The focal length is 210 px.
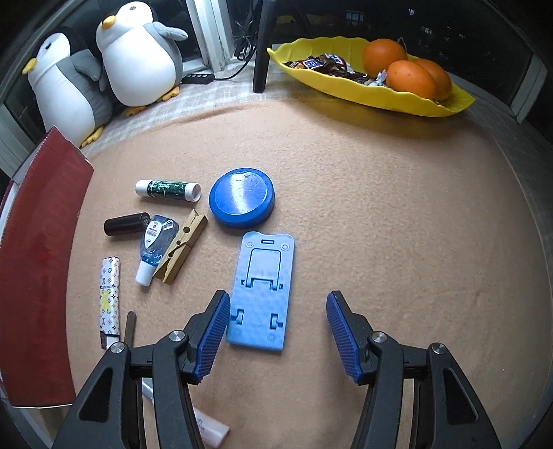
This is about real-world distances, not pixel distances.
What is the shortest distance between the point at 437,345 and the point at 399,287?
0.241 feet

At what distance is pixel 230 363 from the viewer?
4.79 inches

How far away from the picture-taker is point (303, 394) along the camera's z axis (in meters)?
0.11

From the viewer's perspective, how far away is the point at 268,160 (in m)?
0.18

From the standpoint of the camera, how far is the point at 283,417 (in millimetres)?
105

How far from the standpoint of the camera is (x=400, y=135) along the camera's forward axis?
0.615 feet

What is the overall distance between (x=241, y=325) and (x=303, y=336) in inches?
1.56

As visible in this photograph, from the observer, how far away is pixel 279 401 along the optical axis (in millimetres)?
110

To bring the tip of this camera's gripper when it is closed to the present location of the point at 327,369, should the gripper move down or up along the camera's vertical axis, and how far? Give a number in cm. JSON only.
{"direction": "down", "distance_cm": 4.7}

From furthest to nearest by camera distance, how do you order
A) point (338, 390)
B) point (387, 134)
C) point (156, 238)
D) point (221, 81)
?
point (221, 81) → point (387, 134) → point (156, 238) → point (338, 390)

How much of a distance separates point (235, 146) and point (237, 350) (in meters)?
0.18

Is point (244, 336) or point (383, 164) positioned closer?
point (244, 336)

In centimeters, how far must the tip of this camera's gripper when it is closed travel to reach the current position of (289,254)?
3.0

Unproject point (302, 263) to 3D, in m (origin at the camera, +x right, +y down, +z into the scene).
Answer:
(0.017, 0.016, 0.144)

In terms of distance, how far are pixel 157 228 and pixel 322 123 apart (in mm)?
187

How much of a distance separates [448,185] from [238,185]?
8.05 inches

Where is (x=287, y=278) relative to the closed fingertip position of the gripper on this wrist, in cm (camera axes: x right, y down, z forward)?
(0.5, -1.2, 0.6)

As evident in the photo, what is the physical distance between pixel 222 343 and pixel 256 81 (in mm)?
291

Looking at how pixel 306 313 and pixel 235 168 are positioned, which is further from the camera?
pixel 235 168

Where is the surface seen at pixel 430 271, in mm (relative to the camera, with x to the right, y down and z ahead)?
(119, 24, 133)

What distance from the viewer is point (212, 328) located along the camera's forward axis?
0.09 metres

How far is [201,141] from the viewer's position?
19.9 centimetres

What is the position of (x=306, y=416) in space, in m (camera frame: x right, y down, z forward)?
(0.019, 0.116, 0.104)

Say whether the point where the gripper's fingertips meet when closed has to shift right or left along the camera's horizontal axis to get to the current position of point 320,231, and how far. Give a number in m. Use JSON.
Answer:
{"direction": "right", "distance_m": 0.030}

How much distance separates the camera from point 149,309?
5.43 inches

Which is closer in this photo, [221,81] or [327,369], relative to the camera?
[327,369]

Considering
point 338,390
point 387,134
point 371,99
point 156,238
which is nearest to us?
point 338,390
